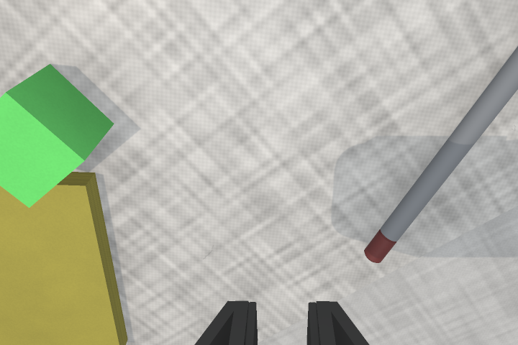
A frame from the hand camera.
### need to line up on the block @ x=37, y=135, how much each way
left 74 millimeters, up 18 millimeters

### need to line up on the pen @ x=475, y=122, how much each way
right 67 millimeters, up 13 millimeters

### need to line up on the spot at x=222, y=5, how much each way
left 20 millimeters, up 50 millimeters

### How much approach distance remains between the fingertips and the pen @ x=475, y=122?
about 76 millimeters

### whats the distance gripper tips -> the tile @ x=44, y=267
about 133 millimeters

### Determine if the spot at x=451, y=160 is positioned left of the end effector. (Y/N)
N

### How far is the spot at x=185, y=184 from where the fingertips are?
about 93 millimeters

